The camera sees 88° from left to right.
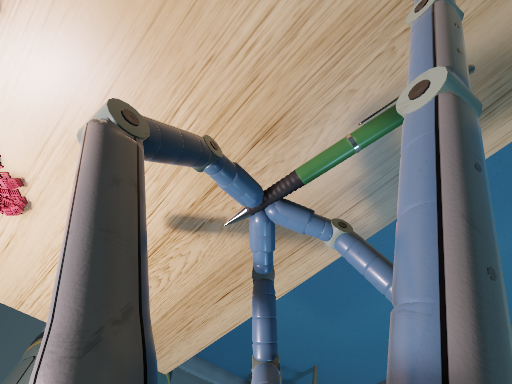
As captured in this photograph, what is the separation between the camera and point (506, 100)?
0.18 metres

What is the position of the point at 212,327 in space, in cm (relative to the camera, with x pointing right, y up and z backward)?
(-5.1, -15.8, -31.0)

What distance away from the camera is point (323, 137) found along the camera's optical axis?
197 mm

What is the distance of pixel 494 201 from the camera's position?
1.10 m

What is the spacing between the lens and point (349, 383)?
183.6cm

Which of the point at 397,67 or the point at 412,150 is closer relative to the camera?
the point at 412,150

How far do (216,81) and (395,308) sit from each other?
0.559 feet

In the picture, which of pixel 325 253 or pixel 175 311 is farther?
pixel 175 311

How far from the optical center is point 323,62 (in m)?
0.17

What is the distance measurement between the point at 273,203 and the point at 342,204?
10.3 cm

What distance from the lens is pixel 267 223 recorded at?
0.481 feet

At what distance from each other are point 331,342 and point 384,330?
1.028ft

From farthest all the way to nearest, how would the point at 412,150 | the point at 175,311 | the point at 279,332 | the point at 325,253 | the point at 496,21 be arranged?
the point at 279,332 > the point at 175,311 > the point at 325,253 > the point at 496,21 > the point at 412,150

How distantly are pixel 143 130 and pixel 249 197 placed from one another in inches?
2.71

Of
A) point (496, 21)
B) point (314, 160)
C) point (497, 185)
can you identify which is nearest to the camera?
point (314, 160)

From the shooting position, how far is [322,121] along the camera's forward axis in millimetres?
191

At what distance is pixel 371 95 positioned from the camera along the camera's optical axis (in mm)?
182

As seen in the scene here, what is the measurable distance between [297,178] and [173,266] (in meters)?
0.18

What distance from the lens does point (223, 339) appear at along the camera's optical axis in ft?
5.20

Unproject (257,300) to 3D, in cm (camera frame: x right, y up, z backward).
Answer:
(0.1, -6.1, -14.9)

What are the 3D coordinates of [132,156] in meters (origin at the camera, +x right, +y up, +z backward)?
(-0.030, 0.009, -0.065)

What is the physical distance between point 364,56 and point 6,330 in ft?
5.39

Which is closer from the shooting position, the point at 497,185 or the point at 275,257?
the point at 275,257
